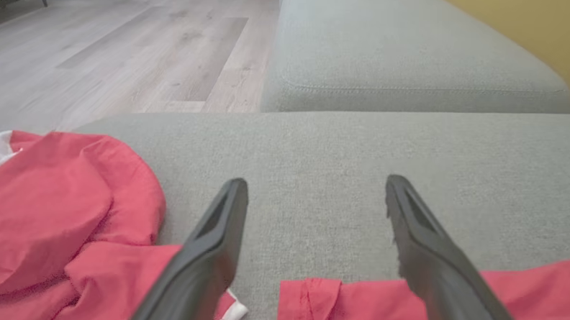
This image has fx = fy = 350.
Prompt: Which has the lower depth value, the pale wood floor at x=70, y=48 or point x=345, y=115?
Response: point x=345, y=115

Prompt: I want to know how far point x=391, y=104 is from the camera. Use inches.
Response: around 22.5 in

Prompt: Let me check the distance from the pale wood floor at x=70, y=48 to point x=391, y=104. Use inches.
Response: around 71.0 in

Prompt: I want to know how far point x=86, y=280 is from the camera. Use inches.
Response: around 7.7 in

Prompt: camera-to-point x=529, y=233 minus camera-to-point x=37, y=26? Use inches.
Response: around -75.5 in

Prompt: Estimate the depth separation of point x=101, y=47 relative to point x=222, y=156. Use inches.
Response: around 57.7 in

